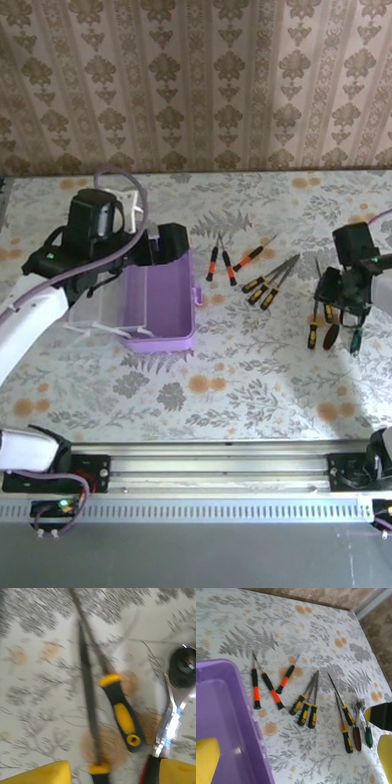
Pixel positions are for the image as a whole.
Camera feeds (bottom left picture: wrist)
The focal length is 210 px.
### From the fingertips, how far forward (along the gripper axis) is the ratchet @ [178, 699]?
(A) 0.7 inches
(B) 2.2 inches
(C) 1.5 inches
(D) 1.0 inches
B

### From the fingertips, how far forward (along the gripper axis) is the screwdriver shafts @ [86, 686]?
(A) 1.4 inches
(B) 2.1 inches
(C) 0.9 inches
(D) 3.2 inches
D

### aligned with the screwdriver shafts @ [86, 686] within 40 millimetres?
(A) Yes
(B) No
A

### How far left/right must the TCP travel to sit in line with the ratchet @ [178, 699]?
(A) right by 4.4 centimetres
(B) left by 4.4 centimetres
A

